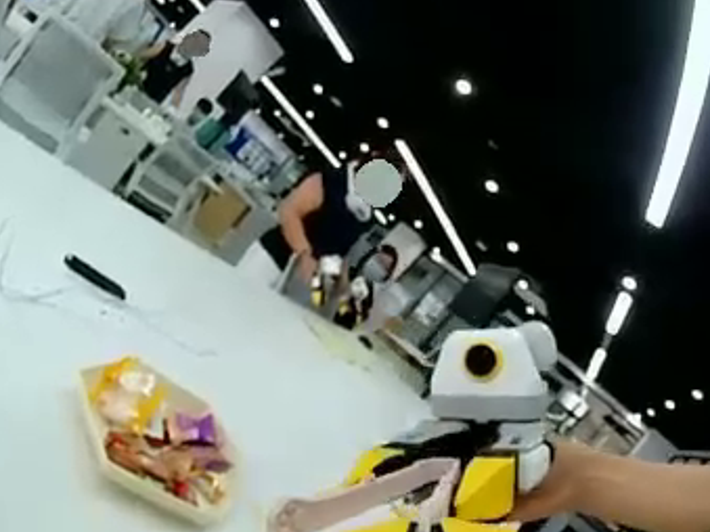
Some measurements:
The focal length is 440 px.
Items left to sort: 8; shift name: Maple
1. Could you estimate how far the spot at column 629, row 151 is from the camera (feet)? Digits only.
9.3
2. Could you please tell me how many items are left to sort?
8 items.
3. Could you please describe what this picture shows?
This tilted view shows a white table with a tray of wrapped snacks and a dark pen-like object, a hand holding a white, yellow and black gripper device, and people working in the background of a room with a dark ceiling and bright lights.
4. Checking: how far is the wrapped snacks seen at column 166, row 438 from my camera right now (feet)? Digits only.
1.4
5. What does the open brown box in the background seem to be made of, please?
It looks like cardboard.
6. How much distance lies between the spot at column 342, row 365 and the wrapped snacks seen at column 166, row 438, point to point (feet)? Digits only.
3.4
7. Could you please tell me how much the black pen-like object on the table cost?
I'm sorry, but the photo doesn't show what it cost.
